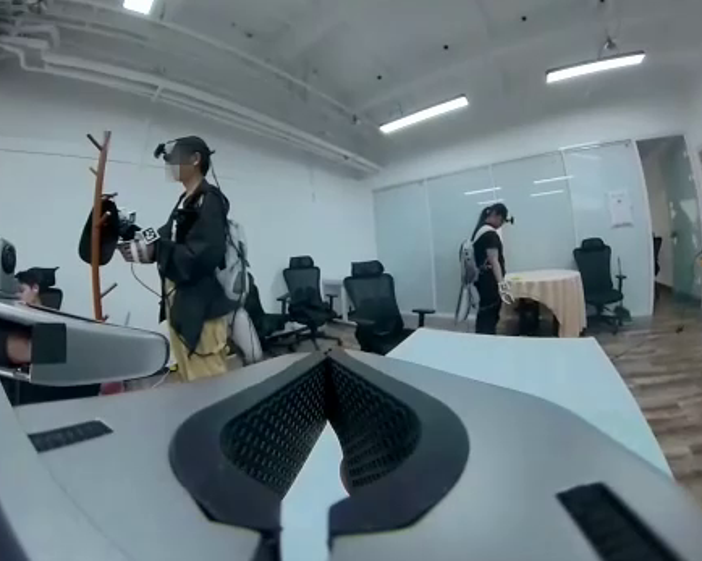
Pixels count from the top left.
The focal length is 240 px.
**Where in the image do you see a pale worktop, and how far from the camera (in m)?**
(x=518, y=364), 0.75 m

